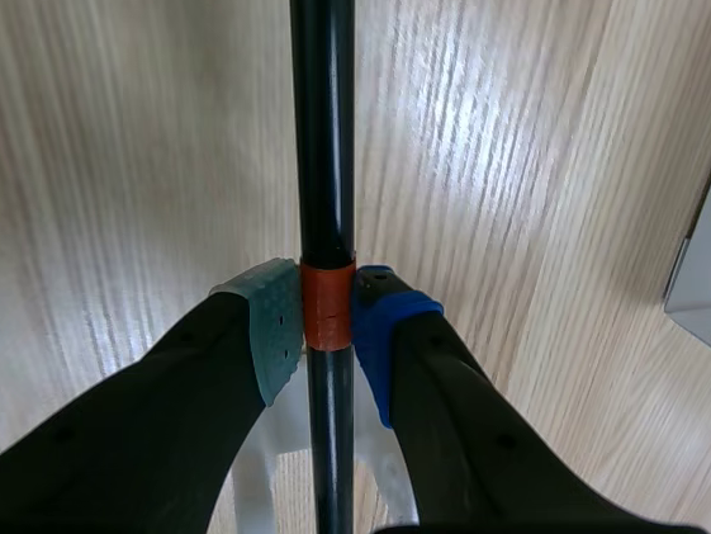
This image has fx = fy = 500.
Looking at this photo, what's the depth of the rod at (322, 132), in centimeters? If it isn't there, say NOT_FOUND.

9.1cm

What's the depth of point (601, 417) in this frame, in centimeters?

24.4cm

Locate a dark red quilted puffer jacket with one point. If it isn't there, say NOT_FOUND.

NOT_FOUND

What's the range from the camera to point (673, 259), in centimeters?

20.0cm

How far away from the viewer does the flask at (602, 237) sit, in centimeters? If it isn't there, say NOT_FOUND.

NOT_FOUND

